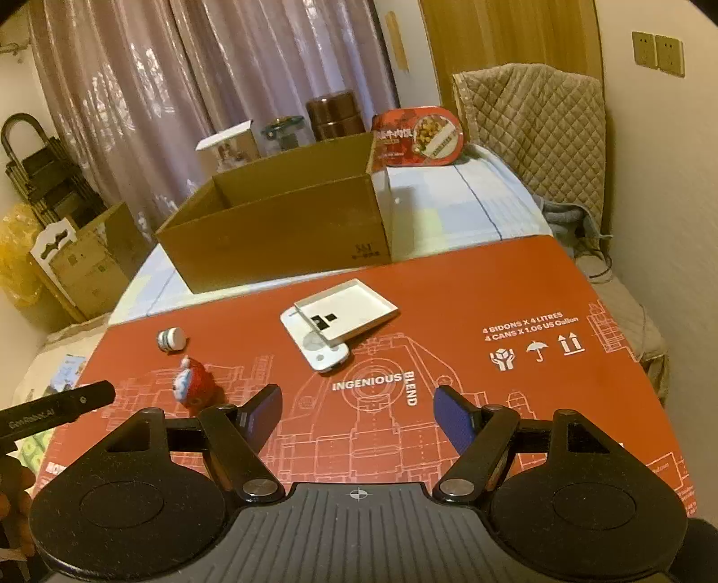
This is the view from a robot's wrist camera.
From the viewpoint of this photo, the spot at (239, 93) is 1249 mm away.
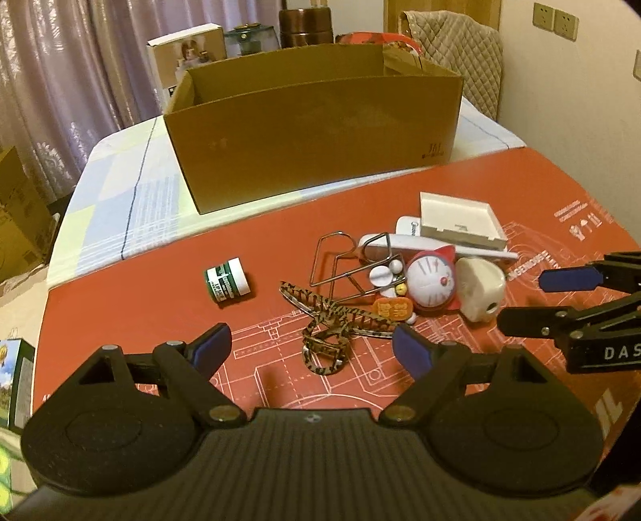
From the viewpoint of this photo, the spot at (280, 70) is 407 mm away.
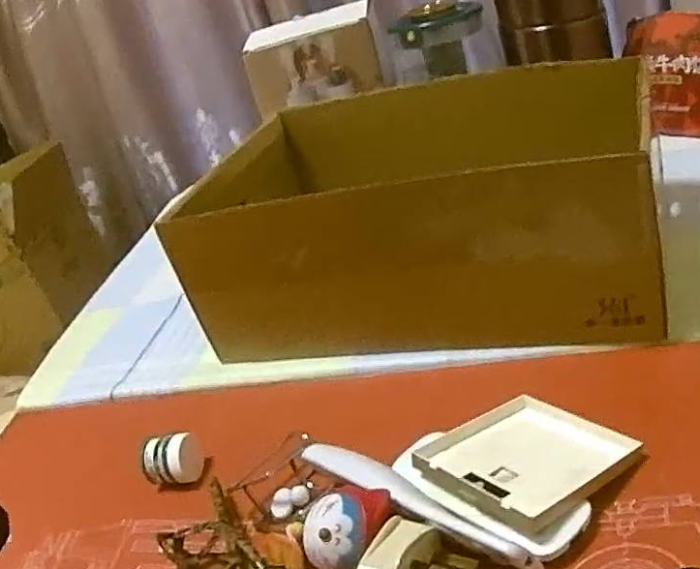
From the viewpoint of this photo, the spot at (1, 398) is 1285 mm away.
